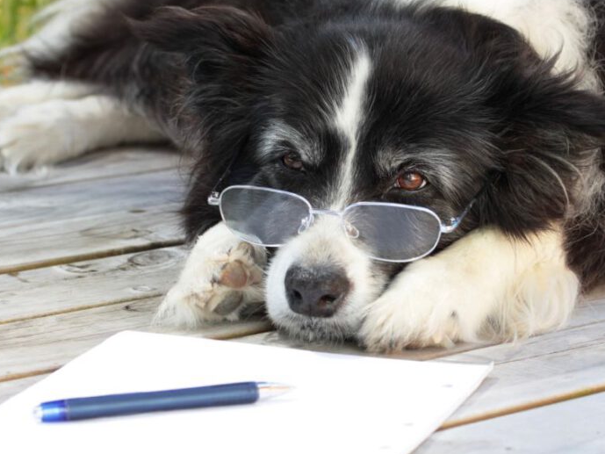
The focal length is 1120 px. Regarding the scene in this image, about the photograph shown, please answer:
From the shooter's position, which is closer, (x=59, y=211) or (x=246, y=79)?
(x=246, y=79)

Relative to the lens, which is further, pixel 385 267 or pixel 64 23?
pixel 64 23

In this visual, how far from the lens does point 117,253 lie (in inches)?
124

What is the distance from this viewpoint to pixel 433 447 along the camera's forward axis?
1.94 meters

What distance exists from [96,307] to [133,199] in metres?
0.97

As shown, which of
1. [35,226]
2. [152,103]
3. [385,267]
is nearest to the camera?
[385,267]

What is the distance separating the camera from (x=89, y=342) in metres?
2.49

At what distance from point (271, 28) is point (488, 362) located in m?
0.99

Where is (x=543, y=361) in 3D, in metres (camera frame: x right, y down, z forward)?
(0.51, 0.28, 2.34)

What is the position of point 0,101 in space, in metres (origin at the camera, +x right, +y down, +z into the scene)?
(-1.12, -0.47, 4.24)

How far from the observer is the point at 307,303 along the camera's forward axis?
2.41 m

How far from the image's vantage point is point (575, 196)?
2.72 meters

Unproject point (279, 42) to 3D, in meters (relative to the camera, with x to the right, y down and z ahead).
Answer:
(-0.05, -0.44, 2.70)

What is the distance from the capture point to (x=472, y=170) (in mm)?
2564

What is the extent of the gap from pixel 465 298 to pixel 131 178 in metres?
1.76

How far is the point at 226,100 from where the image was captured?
2785 millimetres

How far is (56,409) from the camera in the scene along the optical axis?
1.98 meters

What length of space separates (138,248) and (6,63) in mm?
1984

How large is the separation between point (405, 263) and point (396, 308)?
0.21 m

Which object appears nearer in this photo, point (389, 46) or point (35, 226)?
point (389, 46)

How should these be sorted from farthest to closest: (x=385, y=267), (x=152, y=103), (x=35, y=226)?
(x=152, y=103) > (x=35, y=226) > (x=385, y=267)

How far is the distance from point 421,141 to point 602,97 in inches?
16.4

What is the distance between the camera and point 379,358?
232cm
